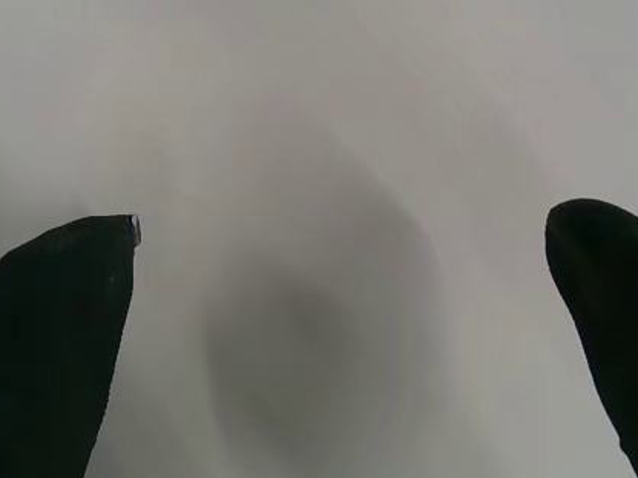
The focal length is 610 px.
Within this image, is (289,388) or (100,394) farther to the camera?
(289,388)

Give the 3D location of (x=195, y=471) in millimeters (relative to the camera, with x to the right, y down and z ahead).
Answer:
(-21, 39, 104)

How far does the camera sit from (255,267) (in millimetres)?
121

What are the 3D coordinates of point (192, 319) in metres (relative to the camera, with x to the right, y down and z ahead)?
(-0.023, 0.015, 0.113)

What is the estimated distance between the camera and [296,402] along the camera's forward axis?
0.112 metres

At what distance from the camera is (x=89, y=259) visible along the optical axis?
0.273 ft

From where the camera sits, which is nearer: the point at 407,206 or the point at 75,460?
the point at 75,460

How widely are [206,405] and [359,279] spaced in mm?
38

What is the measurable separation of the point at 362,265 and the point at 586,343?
48 millimetres

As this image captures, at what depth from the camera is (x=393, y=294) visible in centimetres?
12.3

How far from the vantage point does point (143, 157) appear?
0.125m

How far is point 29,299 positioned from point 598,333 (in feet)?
0.240

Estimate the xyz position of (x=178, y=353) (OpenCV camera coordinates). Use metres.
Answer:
(-0.025, 0.020, 0.110)

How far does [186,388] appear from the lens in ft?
0.355

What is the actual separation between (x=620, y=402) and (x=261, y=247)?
2.73 inches

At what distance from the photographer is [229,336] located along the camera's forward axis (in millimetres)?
114

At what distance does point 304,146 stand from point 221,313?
0.140ft

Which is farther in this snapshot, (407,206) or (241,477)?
(407,206)

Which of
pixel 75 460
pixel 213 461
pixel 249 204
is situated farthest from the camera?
pixel 249 204

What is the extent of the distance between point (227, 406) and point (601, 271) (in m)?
0.066

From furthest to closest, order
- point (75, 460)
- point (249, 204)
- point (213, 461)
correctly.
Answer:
point (249, 204) → point (213, 461) → point (75, 460)

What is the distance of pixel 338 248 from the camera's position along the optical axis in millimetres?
126

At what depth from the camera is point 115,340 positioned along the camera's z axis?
0.090 m
